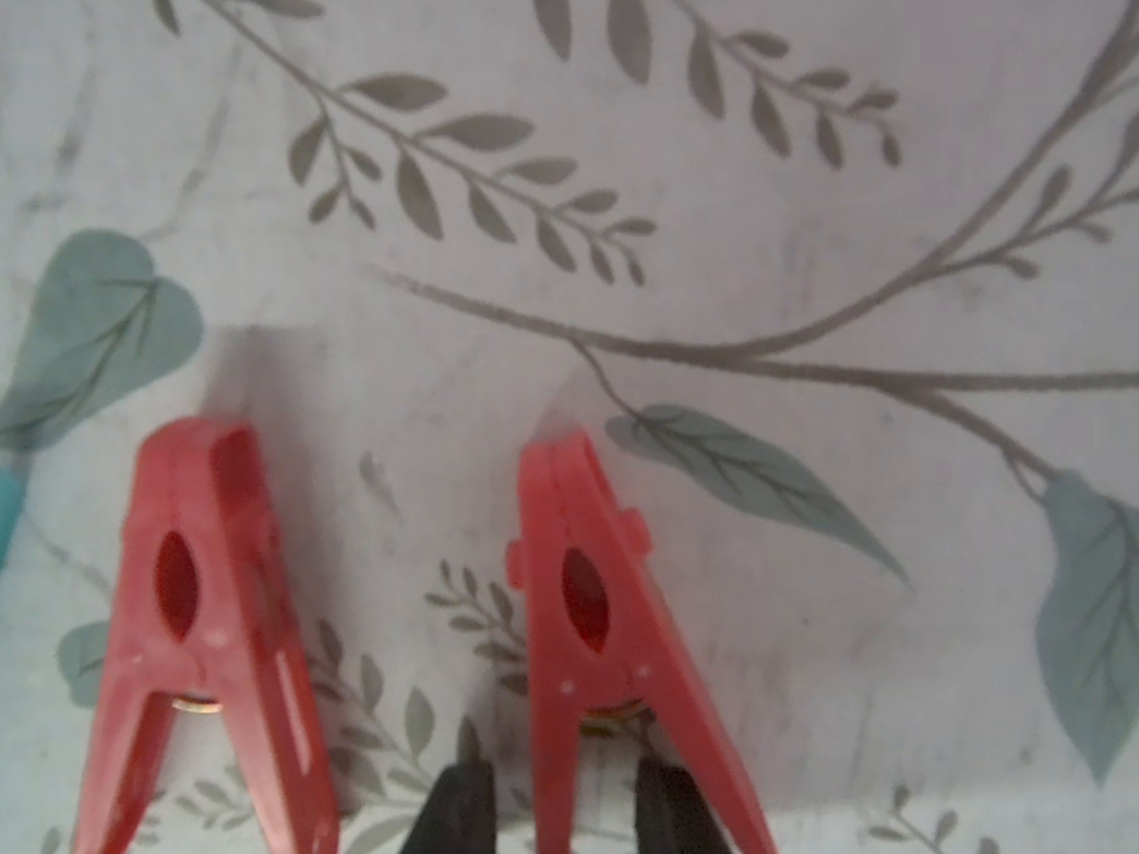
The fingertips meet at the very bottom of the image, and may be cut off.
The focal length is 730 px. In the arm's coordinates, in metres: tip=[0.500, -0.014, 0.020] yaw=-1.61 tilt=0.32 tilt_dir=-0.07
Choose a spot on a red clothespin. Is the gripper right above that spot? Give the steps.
Red clothespin: at (603, 638)
Spot straight below the gripper: (566, 813)
Offset right in the picture: about 0.004 m
Offset up in the picture: about 0.026 m
Picture right, in the arm's axes = (cos(yaw), sin(yaw)) = (cos(-1.61), sin(-1.61)) = (-0.039, -0.999)
Picture up, in the arm's axes = (-sin(yaw), cos(yaw)) = (0.999, -0.039)
Move = offset right * picture right + offset up * picture up = 0.004 * (-0.039, -0.999) + 0.026 * (0.999, -0.039) = (0.026, -0.005) m
Target = tip + move = (0.500, -0.014) + (0.026, -0.005) = (0.526, -0.019) m
Length of the move = sqrt(0.026^2 + (-0.005)^2) = 0.026 m
Lined up (within 0.02 m)? 0.026 >= 0.02, so no
